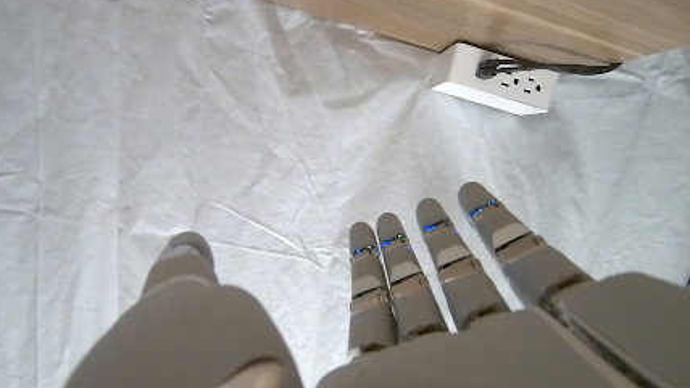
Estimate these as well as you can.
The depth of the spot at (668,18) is 31 cm.
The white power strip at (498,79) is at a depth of 47 cm.
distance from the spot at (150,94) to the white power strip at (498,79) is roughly 46 cm
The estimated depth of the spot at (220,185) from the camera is 52 cm.
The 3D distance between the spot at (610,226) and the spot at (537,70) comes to 25 cm.
